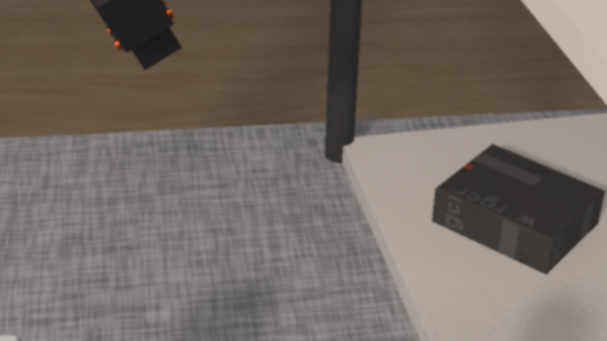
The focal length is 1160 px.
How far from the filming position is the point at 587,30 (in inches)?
16.21

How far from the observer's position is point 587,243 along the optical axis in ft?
2.34

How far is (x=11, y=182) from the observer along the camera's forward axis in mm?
779

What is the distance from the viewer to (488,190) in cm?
71.2

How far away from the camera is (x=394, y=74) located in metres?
2.79

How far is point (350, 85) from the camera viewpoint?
0.78 metres

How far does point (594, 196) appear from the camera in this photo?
71.0cm

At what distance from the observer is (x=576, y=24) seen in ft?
1.36

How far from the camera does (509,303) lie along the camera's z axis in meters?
0.67
